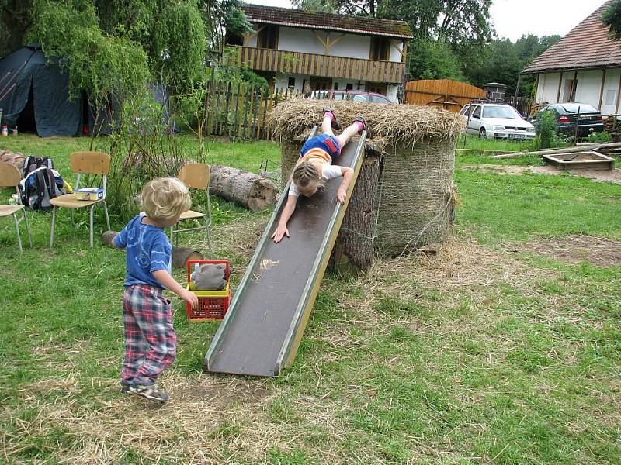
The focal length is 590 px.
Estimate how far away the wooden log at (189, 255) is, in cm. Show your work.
Edges: (172, 257), (203, 257)
Actual size ≈ 32.5 cm
Size in pixels = 203 - 172 = 31 px
Depth = focal length · actual size / size in pixels = 590 · 32.5 / 31 = 618.5 cm
